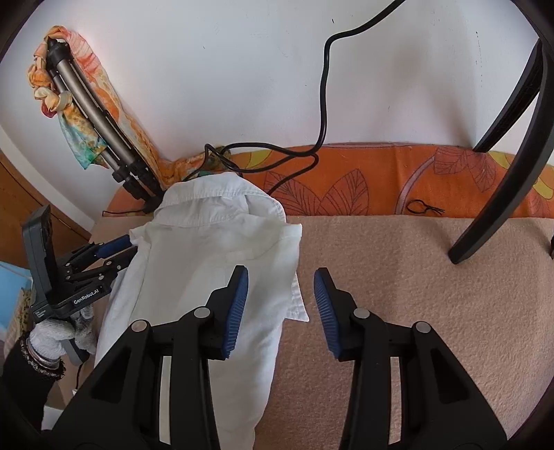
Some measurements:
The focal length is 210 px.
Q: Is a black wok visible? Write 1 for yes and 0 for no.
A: 0
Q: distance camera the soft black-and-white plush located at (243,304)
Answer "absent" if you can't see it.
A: absent
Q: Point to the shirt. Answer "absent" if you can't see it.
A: (222,249)
